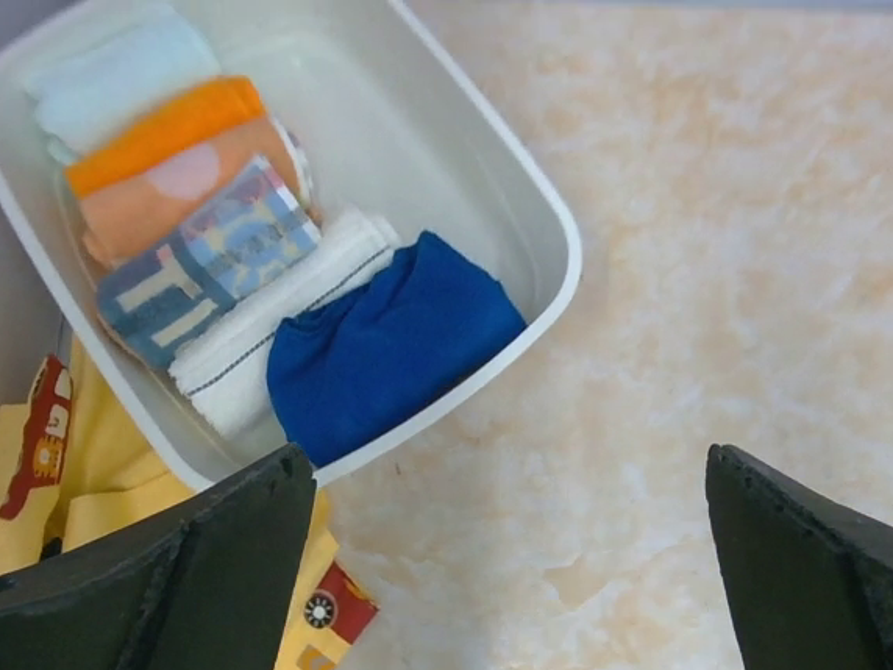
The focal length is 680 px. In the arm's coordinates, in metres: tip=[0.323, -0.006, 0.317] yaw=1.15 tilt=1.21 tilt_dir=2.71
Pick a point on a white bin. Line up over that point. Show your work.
White bin: pixel (416, 155)
Going straight down, the gripper lands at: (491, 561)
Offset right in the picture ~ -0.061 m
Offset up in the picture ~ 0.293 m
Picture right, in the arm's axes = (cos(yaw), sin(yaw)) = (cos(1.15), sin(1.15)) = (0.408, 0.913)
Picture up, in the arm's axes = (-sin(yaw), cos(yaw)) = (-0.913, 0.408)
Move = offset right * picture right + offset up * picture up = -0.061 * (0.408, 0.913) + 0.293 * (-0.913, 0.408) = (-0.292, 0.064) m
New position = tip + move = (0.323, -0.006) + (-0.292, 0.064) = (0.031, 0.058) m
Length of the move = sqrt((-0.292)**2 + 0.064**2) = 0.299 m
Already lined up (within 0.02 m)? 0.299 >= 0.02, so no
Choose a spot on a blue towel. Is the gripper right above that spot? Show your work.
Blue towel: pixel (373, 352)
Going straight down, the gripper lands at: (491, 561)
Offset right in the picture ~ -0.070 m
Offset up in the picture ~ 0.111 m
Picture right, in the arm's axes = (cos(yaw), sin(yaw)) = (cos(1.15), sin(1.15)) = (0.408, 0.913)
Picture up, in the arm's axes = (-sin(yaw), cos(yaw)) = (-0.913, 0.408)
Move = offset right * picture right + offset up * picture up = -0.070 * (0.408, 0.913) + 0.111 * (-0.913, 0.408) = (-0.130, -0.019) m
New position = tip + move = (0.323, -0.006) + (-0.130, -0.019) = (0.193, -0.025) m
Length of the move = sqrt((-0.130)**2 + (-0.019)**2) = 0.131 m
Lined up (within 0.02 m)? 0.131 >= 0.02, so no
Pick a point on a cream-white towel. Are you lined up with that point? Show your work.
Cream-white towel: pixel (217, 370)
Going straight down, the gripper lands at: (491, 561)
Offset right in the picture ~ -0.168 m
Offset up in the picture ~ 0.106 m
Picture right, in the arm's axes = (cos(yaw), sin(yaw)) = (cos(1.15), sin(1.15)) = (0.408, 0.913)
Picture up, in the arm's axes = (-sin(yaw), cos(yaw)) = (-0.913, 0.408)
Move = offset right * picture right + offset up * picture up = -0.168 * (0.408, 0.913) + 0.106 * (-0.913, 0.408) = (-0.165, -0.110) m
New position = tip + move = (0.323, -0.006) + (-0.165, -0.110) = (0.158, -0.116) m
Length of the move = sqrt((-0.165)**2 + (-0.110)**2) = 0.198 m
Lined up (within 0.02 m)? 0.198 >= 0.02, so no
